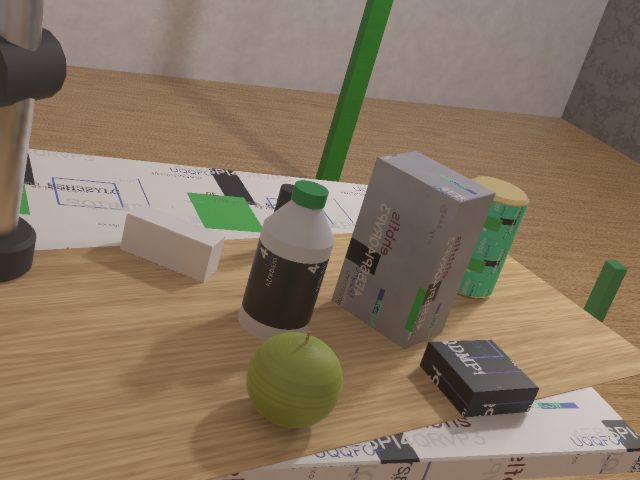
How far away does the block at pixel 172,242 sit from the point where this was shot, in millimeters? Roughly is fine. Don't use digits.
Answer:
Eight hundred thirty-five millimetres
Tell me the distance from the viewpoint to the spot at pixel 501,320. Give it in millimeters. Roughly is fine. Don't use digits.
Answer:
Nine hundred forty-one millimetres
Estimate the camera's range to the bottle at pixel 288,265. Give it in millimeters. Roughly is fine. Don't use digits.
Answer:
Seven hundred forty-eight millimetres
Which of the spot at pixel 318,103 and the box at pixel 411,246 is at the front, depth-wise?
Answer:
The box at pixel 411,246
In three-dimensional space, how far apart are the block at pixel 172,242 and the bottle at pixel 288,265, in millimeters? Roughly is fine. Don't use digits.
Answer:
One hundred forty-four millimetres
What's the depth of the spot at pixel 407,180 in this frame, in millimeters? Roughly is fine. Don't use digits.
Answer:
Seven hundred ninety-seven millimetres
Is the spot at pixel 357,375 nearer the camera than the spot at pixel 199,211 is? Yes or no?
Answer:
Yes
